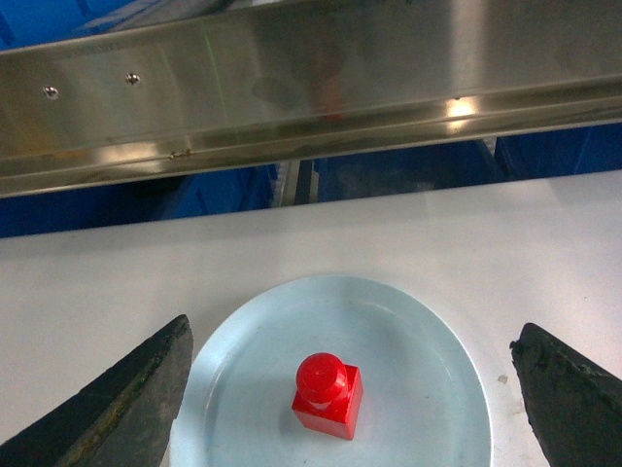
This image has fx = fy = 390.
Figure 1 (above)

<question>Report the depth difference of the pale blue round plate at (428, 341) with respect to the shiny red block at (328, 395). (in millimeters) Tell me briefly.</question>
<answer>The gap is 62 millimeters.</answer>
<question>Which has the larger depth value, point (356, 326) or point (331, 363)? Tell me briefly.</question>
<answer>Point (356, 326) is the more distant one.</answer>
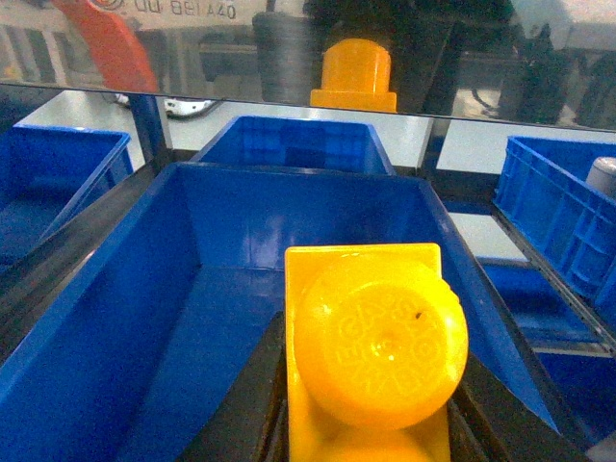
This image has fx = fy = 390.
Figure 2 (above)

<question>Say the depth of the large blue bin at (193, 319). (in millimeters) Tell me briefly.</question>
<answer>Estimated at 526 millimeters.</answer>
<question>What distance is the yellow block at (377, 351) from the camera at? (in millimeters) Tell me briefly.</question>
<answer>The camera is 65 millimeters from the yellow block at (377, 351).</answer>
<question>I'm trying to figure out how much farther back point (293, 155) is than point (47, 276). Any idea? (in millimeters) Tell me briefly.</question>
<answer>By about 380 millimeters.</answer>
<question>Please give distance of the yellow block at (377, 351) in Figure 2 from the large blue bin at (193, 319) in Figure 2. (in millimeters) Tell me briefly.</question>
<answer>It's about 501 millimeters.</answer>
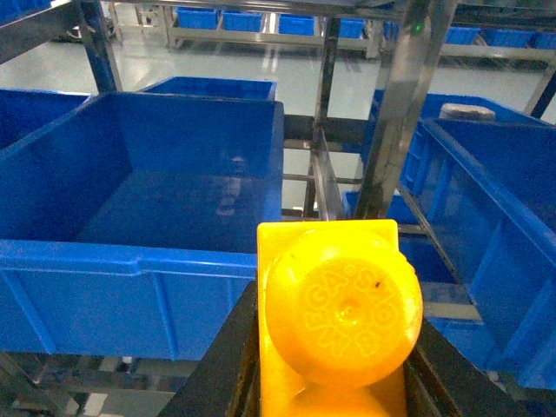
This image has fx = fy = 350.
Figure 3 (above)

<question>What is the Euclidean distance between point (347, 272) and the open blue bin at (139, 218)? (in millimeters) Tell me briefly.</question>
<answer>Somewhere around 623 millimeters.</answer>
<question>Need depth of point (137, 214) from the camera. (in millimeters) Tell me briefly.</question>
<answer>635 millimeters or so.</answer>
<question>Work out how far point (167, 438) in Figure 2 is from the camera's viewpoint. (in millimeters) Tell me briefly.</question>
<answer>The depth is 391 millimeters.</answer>
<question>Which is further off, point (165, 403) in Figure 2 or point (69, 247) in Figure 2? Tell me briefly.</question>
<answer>Point (69, 247) in Figure 2 is the farther one.</answer>
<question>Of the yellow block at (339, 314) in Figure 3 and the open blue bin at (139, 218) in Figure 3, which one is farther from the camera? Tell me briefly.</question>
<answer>I think the open blue bin.</answer>
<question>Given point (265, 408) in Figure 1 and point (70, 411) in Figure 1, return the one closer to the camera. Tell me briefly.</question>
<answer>Should be point (70, 411) in Figure 1.</answer>
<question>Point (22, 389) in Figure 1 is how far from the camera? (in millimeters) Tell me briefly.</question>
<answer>Its depth is about 285 millimeters.</answer>
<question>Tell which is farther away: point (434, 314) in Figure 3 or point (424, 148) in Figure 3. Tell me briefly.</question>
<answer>Point (424, 148) in Figure 3 is more distant.</answer>
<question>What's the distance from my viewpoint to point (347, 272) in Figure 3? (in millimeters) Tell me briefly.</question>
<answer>Maybe 65 millimeters.</answer>
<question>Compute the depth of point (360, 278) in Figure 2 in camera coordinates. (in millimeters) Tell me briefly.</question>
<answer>69 millimeters or so.</answer>
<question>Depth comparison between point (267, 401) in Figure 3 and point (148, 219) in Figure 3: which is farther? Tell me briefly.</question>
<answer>Point (148, 219) in Figure 3 is farther.</answer>
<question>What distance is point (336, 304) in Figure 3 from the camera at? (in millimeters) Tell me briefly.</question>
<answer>I'd say 65 millimeters.</answer>
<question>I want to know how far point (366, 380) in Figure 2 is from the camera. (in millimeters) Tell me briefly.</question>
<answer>Estimated at 65 millimeters.</answer>
